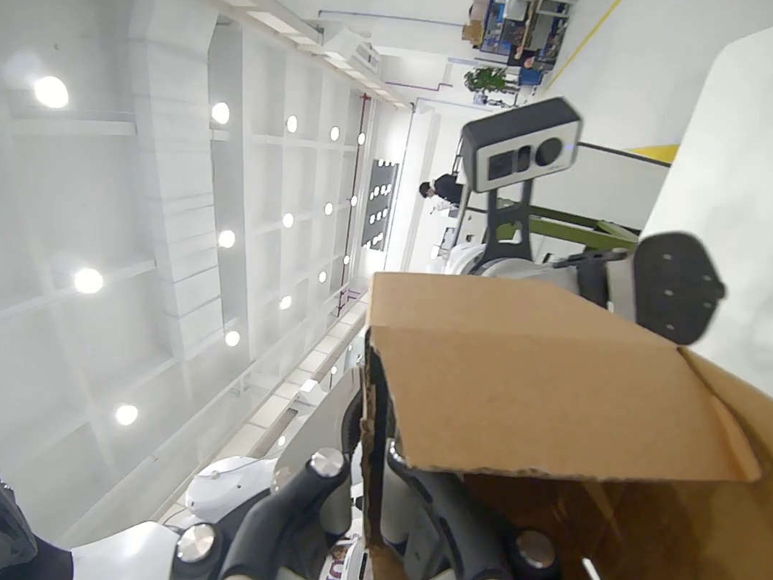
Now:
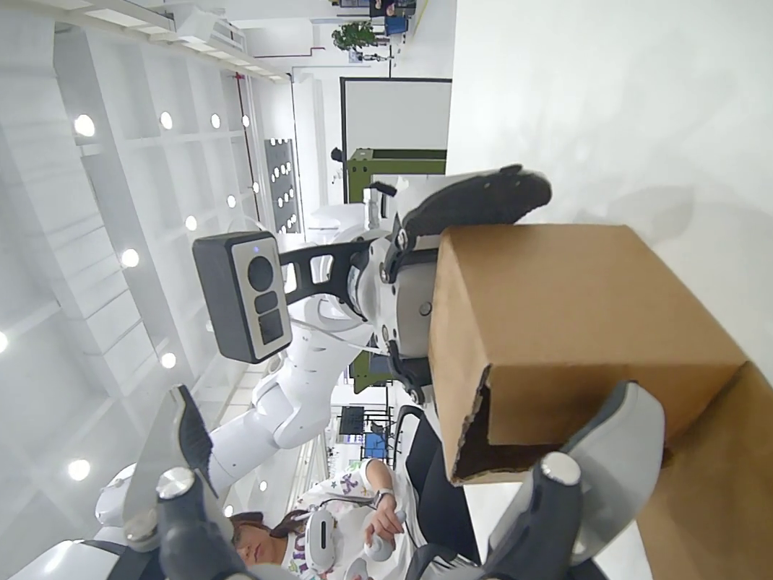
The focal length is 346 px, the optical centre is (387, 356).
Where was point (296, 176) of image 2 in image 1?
[393, 198]
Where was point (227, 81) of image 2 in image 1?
[354, 100]
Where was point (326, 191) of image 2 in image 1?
[418, 218]
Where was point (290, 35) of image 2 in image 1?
[424, 68]
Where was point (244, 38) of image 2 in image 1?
[380, 63]
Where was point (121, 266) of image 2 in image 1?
[217, 244]
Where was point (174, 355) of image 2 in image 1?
[238, 335]
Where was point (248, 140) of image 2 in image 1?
[358, 156]
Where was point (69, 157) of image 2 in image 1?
[200, 137]
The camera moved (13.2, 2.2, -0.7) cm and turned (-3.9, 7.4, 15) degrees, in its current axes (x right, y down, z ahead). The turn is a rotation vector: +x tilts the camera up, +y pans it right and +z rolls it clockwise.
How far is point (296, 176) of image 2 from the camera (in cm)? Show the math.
Match in image 1: (393, 198)
Lens distortion: small
Without the rotation = (393, 198) rotated by (3.9, -7.4, -15) degrees = (302, 176)
Parallax in x = 302 - 296 = 6 px, too small to triangulate
Estimated depth: about 588.0 cm
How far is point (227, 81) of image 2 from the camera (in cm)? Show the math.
Match in image 1: (354, 100)
Lens distortion: too large to triangulate
Estimated depth: about 535.1 cm
